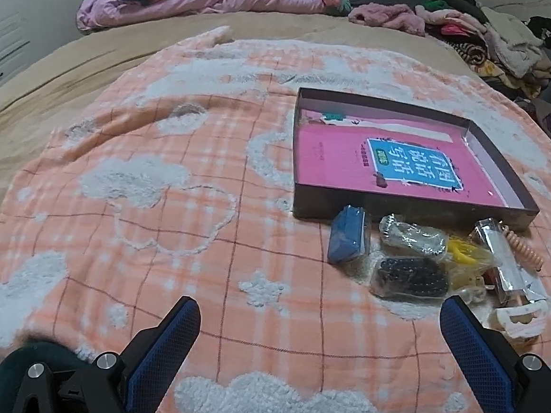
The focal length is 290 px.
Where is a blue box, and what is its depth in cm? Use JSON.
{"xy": [346, 235], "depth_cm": 23.3}
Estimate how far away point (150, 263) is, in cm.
22.0
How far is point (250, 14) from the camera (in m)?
1.09
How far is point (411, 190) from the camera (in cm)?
32.5
